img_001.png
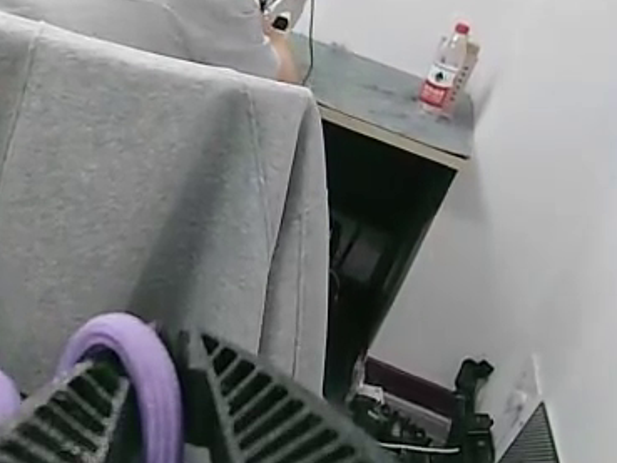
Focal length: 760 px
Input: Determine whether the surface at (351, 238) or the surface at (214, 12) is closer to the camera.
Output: The surface at (214, 12)
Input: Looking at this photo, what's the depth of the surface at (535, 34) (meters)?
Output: 1.96 metres
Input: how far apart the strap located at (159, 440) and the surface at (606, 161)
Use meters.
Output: 1.58 metres
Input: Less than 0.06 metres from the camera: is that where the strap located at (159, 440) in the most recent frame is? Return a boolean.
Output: False
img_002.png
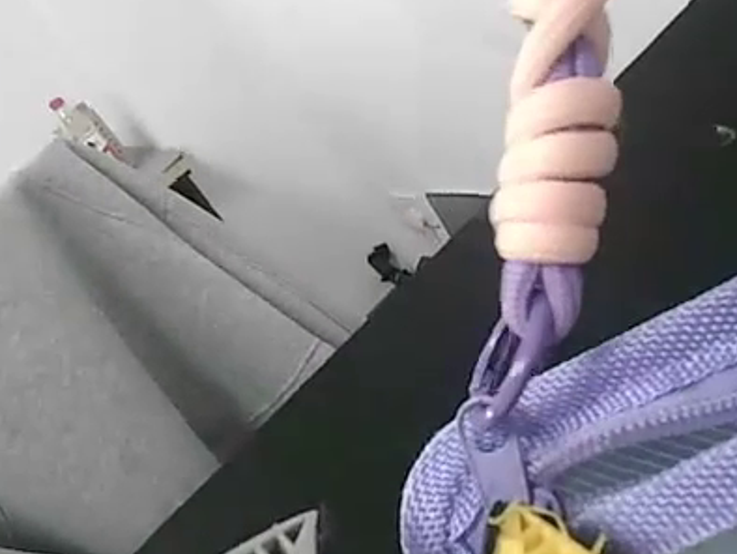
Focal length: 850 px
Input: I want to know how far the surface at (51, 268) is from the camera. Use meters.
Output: 0.69 metres
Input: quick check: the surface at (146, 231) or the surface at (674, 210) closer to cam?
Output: The surface at (674, 210)
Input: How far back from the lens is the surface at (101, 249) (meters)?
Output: 0.71 metres
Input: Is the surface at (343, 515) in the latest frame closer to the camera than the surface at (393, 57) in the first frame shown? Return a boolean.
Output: True
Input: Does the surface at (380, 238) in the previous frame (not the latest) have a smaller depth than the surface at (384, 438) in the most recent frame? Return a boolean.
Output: False
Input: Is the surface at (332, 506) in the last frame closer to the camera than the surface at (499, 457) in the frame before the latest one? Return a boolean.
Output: True
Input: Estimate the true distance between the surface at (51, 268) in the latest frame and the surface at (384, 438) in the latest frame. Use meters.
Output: 0.37 metres
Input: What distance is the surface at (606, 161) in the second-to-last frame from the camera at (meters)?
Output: 1.56 metres
